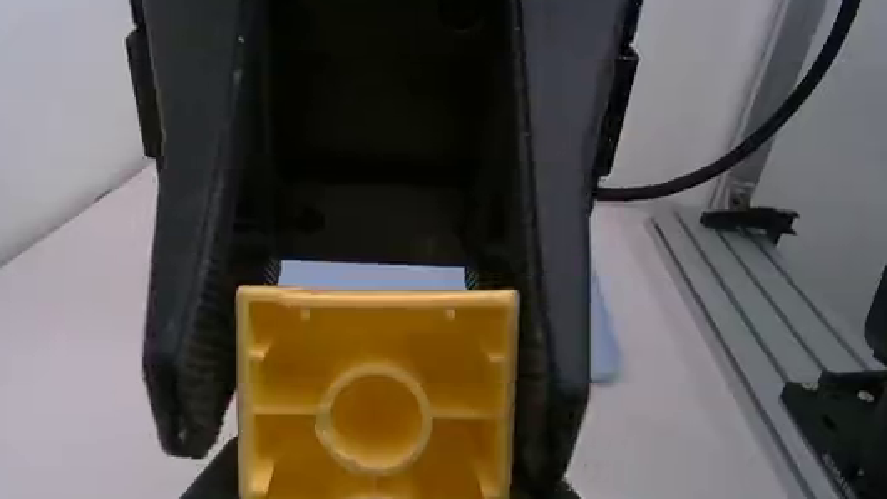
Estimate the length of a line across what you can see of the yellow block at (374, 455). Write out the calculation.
Real span: about 2.9 cm
Edges: (240, 455), (511, 455)
Span in pixels = 511 - 240 = 271 px
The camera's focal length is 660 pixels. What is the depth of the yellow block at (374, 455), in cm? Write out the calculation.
Distance = focal length * real span / span in pixels = 660 * 2.9 / 271 = 7.1 cm
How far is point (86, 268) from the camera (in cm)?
62.9
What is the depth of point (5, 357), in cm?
49.9
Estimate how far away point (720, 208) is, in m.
0.839
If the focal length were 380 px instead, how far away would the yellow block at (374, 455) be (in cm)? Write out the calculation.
Distance = focal length * real span / span in pixels = 380 * 2.9 / 271 = 4.1 cm
